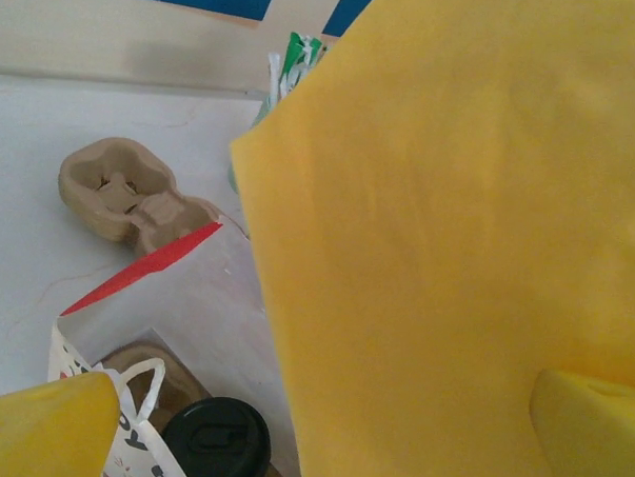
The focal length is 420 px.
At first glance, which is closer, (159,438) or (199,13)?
(159,438)

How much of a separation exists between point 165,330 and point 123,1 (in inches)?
17.70

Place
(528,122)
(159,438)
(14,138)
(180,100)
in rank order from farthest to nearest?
(180,100) → (14,138) → (159,438) → (528,122)

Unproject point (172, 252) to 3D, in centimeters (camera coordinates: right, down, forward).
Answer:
(-8.7, 0.8, 24.6)

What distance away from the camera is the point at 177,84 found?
706 mm

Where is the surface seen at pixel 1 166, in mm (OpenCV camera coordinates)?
(-369, -84, 478)

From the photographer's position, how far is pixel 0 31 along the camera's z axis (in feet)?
1.697

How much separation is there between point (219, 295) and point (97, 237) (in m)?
0.253

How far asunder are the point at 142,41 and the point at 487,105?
648 mm

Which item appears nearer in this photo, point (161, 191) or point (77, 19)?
point (161, 191)

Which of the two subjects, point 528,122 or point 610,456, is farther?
point 528,122

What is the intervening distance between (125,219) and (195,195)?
16.5cm

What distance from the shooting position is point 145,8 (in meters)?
0.573

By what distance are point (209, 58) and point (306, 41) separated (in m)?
0.244

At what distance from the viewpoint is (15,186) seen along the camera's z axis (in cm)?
47.3

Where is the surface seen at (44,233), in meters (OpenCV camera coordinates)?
(-0.308, -0.006, 0.463)

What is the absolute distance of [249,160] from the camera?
0.138m

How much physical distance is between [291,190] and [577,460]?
0.098 m

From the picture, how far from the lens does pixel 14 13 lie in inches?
19.97

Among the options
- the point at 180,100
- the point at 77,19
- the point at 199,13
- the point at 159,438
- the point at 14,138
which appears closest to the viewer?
the point at 159,438

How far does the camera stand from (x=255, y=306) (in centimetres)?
31.0

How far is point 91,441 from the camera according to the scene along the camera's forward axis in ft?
0.279

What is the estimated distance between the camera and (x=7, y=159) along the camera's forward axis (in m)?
0.486
